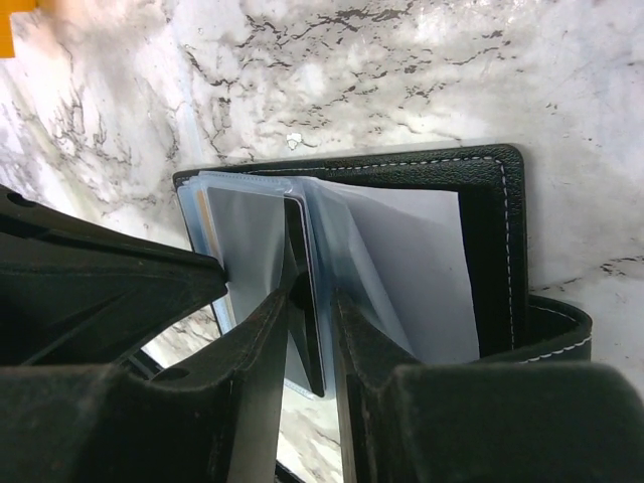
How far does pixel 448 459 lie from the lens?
0.029 meters

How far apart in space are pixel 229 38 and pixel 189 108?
0.139 feet

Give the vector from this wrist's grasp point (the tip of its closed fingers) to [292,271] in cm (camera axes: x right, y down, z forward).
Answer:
(-0.6, -0.9, 0.1)

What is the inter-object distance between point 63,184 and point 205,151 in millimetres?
226

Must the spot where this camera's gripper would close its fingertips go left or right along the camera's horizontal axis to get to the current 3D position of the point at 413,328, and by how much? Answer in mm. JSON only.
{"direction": "right", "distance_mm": 34}

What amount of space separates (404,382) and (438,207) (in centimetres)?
7.6

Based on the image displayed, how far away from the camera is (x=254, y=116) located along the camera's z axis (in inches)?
5.75

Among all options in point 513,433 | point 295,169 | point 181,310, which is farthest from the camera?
point 181,310

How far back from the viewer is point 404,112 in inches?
4.22

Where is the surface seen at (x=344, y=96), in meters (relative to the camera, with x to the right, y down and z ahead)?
(0.006, -0.044, 0.117)

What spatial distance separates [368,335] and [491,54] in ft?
0.231

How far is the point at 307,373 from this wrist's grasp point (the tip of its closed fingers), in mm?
44

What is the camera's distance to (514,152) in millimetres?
90

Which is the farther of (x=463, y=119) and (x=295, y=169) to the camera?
(x=295, y=169)

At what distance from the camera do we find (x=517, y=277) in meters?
0.098

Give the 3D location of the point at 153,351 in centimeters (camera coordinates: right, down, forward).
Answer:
(-15.2, 9.6, 34.8)

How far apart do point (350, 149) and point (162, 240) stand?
0.163 metres

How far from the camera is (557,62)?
0.265ft

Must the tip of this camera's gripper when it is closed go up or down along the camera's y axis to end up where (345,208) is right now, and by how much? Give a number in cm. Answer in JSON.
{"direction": "up", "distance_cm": 3.1}

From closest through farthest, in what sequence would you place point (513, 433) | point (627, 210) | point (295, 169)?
point (513, 433)
point (627, 210)
point (295, 169)

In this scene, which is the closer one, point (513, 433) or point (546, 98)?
point (513, 433)

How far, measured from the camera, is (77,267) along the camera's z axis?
0.136m

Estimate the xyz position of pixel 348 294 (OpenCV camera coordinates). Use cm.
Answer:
(0.8, 1.8, 13.9)

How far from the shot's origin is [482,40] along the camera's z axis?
3.47 inches

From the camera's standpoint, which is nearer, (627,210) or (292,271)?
(627,210)

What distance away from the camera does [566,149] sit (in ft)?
0.282

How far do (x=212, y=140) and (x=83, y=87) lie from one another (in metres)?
0.124
